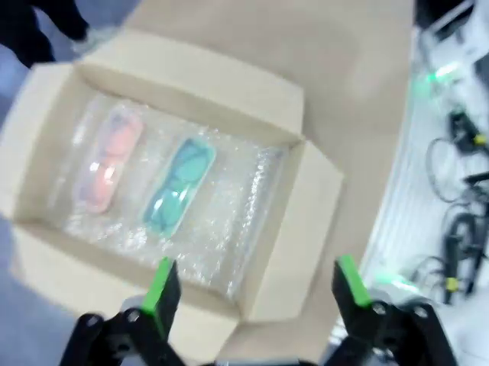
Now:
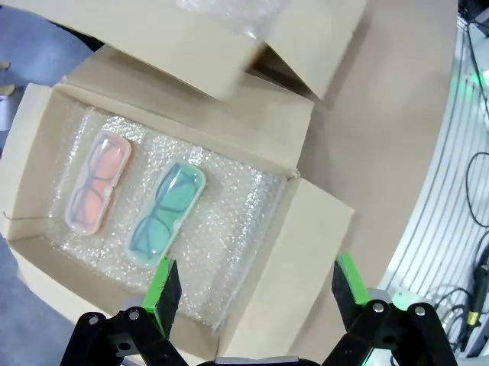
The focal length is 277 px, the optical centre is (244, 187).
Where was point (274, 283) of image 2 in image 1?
[293, 229]
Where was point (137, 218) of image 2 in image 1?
[151, 190]
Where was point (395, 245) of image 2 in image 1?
[378, 207]
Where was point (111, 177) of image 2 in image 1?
[123, 153]
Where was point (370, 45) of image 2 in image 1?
[344, 46]
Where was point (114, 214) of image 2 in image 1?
[126, 189]
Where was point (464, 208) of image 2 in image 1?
[428, 186]
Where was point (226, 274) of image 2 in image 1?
[237, 239]
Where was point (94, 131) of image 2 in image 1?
[103, 112]
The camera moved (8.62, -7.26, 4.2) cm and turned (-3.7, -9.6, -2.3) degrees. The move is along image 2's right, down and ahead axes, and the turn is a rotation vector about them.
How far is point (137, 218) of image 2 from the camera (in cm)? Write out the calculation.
In image 1: (151, 190)
Lens distortion: too large to triangulate
Depth ≈ 39.2 cm
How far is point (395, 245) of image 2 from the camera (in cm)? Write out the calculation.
In image 1: (378, 207)
Lens distortion: too large to triangulate
Depth ≈ 39.1 cm
